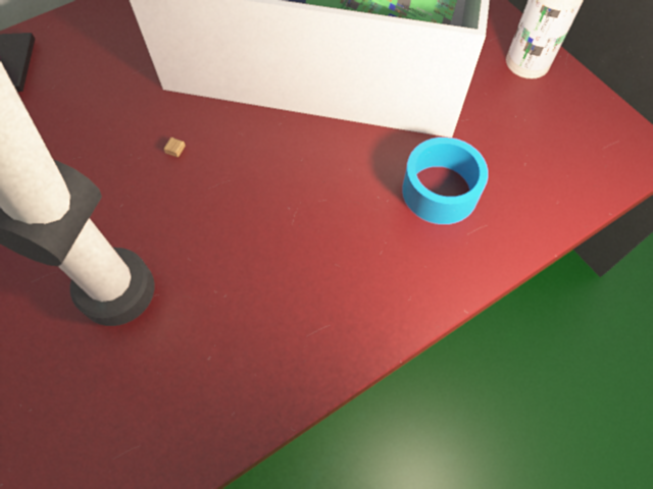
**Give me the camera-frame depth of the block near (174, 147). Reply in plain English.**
About 70.5 centimetres.

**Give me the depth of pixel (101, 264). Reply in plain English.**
About 52.9 centimetres.

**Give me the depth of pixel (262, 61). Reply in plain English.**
About 67.4 centimetres.

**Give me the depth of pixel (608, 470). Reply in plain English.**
About 115.0 centimetres.

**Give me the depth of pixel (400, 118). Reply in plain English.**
About 71.4 centimetres.

